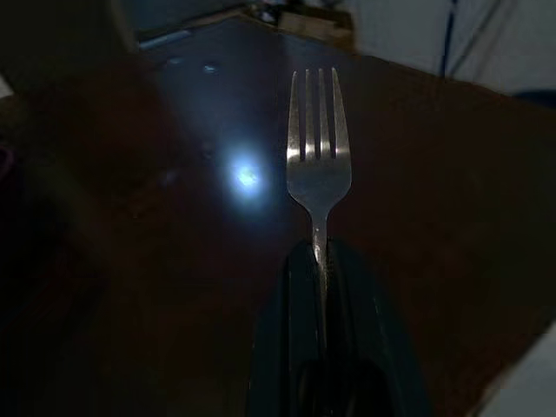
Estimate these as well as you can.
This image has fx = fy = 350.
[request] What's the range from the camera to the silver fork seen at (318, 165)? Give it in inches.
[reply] 5.1 inches from the camera.
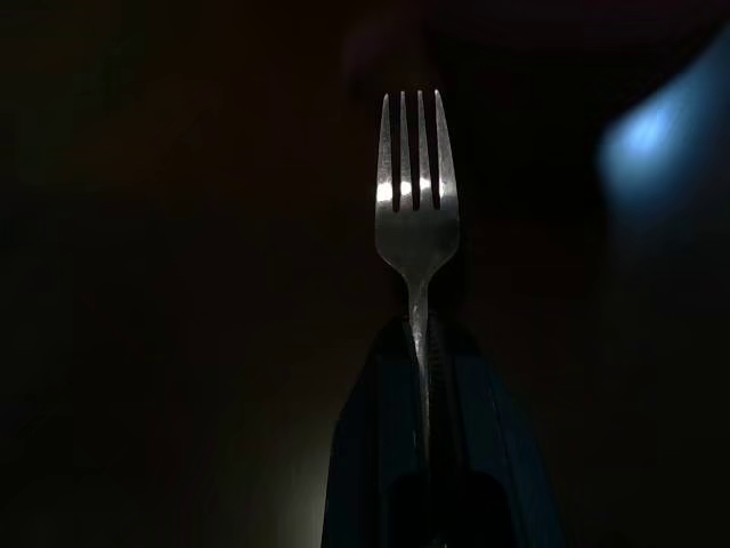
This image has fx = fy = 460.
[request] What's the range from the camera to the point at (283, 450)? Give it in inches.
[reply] 4.4 inches from the camera.
